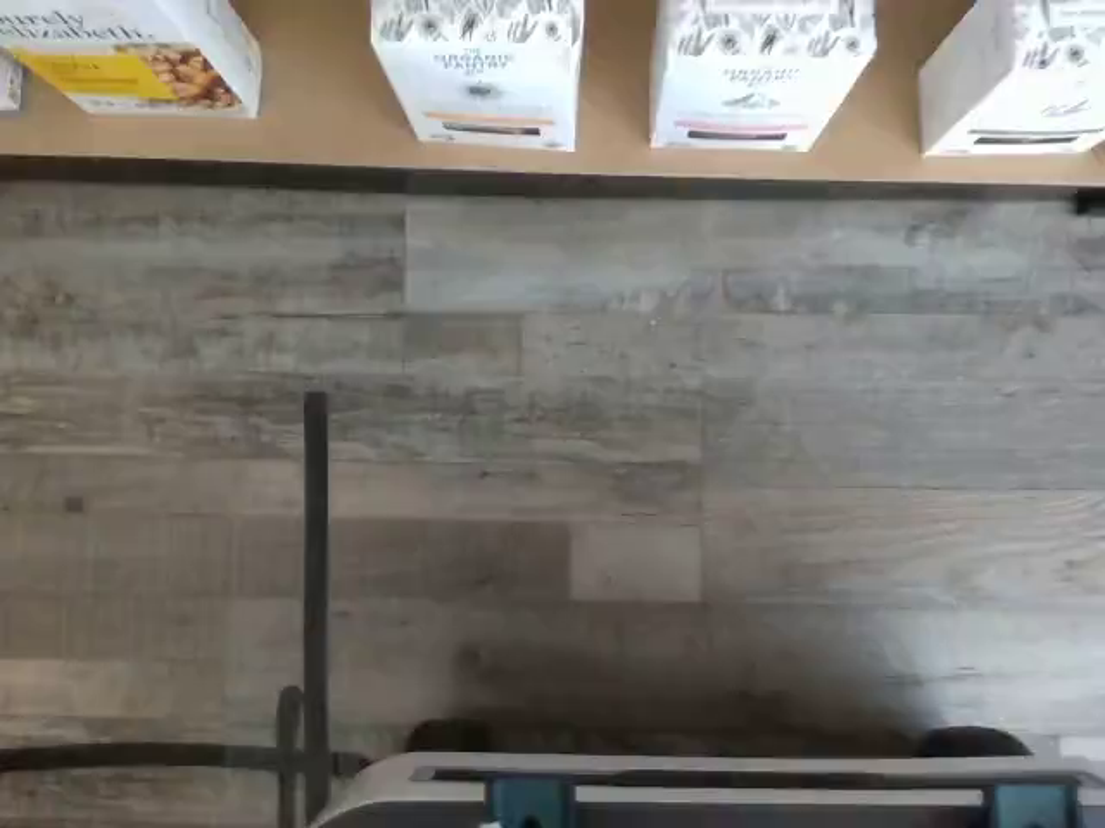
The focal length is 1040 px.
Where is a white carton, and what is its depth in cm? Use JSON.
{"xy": [479, 68], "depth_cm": 64.7}
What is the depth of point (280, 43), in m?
0.801
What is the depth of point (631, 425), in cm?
85.2
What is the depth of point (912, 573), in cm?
84.2
